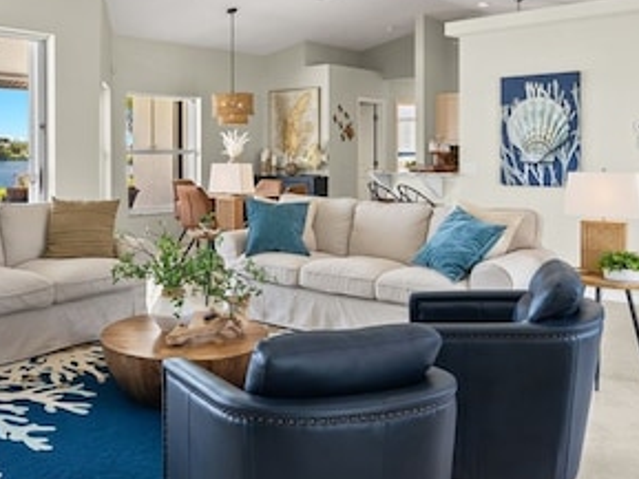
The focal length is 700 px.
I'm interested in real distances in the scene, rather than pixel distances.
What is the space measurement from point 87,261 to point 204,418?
2956 mm

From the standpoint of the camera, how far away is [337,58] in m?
11.2

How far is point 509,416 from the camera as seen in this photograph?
2.80 meters

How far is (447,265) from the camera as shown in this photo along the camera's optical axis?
4.54m

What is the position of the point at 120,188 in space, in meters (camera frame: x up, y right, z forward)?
(0.65, -2.58, 8.70)

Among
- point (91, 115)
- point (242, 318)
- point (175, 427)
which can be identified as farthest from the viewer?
point (91, 115)

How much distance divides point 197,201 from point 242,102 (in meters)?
1.39

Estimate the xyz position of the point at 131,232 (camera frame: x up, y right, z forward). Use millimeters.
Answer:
(84, -2495, 8982)

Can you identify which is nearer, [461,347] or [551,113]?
[461,347]

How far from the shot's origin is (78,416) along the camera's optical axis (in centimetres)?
331

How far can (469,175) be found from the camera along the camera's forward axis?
7526 millimetres

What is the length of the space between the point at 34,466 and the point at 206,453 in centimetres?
123

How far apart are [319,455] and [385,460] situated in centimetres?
19

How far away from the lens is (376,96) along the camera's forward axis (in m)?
11.4

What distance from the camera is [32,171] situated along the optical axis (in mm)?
6113

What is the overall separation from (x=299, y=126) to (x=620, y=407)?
7328mm

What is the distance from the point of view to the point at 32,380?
374 centimetres

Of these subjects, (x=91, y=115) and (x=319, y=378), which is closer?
(x=319, y=378)

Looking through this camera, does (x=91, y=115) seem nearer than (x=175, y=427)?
No

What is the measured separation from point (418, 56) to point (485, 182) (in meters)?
3.59

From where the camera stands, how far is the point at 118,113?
850cm

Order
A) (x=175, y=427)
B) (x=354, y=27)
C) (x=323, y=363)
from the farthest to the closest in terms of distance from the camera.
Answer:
(x=354, y=27) > (x=175, y=427) > (x=323, y=363)

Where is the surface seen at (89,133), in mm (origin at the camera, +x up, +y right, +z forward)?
(1008, -2201, 6338)
